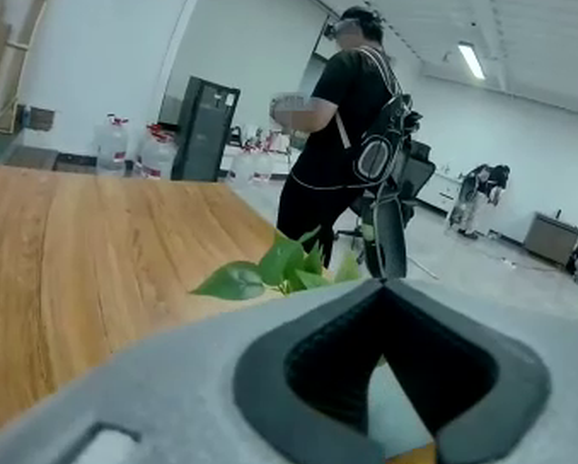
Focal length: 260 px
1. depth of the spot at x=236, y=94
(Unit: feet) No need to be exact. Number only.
7
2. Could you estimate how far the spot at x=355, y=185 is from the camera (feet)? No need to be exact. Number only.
3
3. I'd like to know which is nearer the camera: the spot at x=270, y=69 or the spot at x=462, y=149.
spot at x=270, y=69
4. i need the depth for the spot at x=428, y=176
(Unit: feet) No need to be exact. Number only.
7
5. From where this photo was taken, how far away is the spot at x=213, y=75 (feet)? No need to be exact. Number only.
9
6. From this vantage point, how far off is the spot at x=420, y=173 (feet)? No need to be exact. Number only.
7
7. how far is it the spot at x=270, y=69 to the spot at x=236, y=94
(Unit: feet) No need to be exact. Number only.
4
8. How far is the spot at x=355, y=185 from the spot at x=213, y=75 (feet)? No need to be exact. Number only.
9
